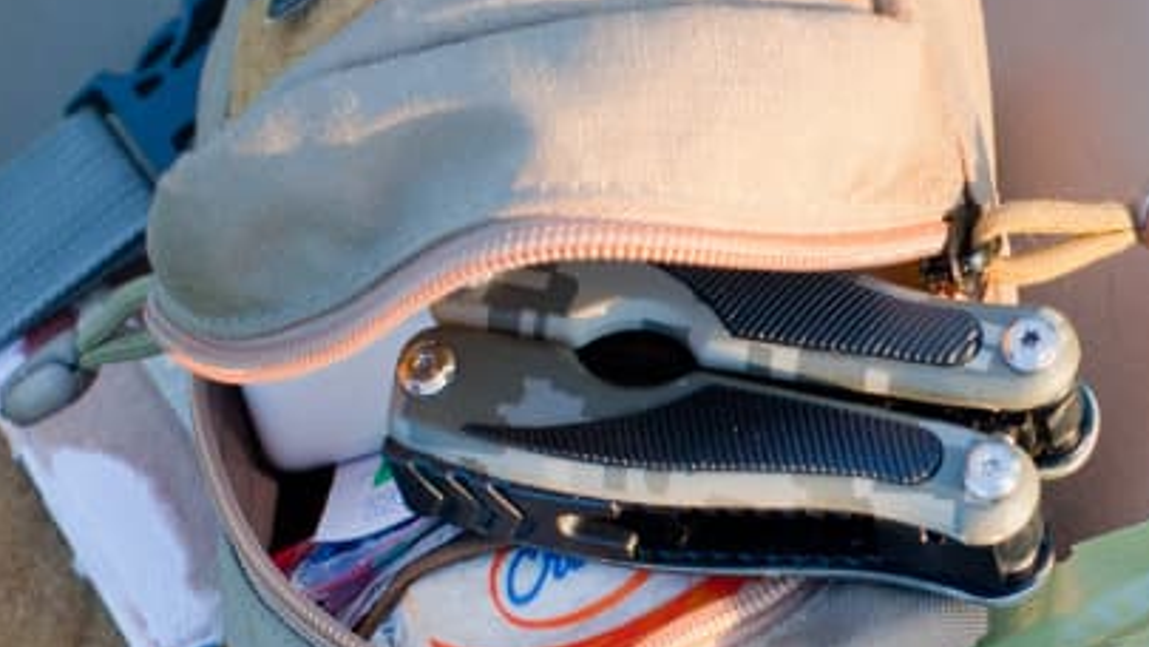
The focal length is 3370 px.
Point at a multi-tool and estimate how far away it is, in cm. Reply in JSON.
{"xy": [741, 421], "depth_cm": 47.4}
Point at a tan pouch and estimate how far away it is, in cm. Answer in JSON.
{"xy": [565, 120], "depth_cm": 45.8}
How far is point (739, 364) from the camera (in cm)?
46.9
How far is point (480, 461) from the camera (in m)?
0.464
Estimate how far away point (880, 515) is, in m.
0.468
